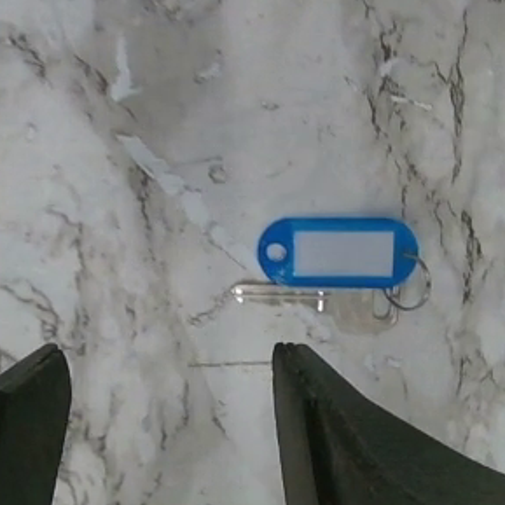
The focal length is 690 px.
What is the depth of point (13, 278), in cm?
22.6
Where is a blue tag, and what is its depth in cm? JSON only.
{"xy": [320, 252], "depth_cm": 21.0}
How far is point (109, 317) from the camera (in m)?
0.228
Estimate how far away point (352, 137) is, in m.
0.202
